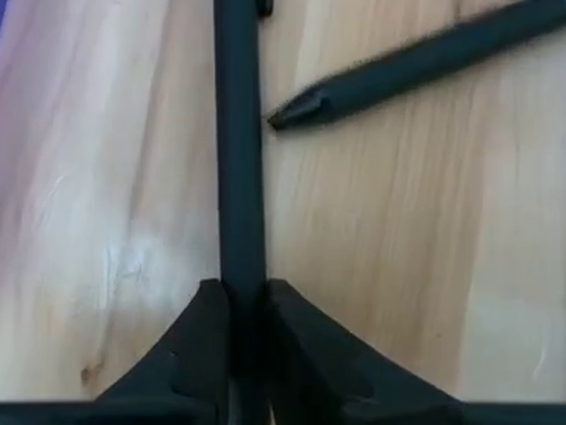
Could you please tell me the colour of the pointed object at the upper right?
The pointed object at the upper right is black.
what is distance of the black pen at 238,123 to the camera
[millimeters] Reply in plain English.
From where the picture was taken, the black pen at 238,123 is about 96 mm away.
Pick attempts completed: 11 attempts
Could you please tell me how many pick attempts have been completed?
11 attempts have been completed.
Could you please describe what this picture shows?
A gripper with dark fingers is at the bottom of a close-up view of two slim, dark pen-like objects, one upright in the frame and the other slanting in from the upper right with its pointed tip showing.
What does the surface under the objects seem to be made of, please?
Light-coloured wood
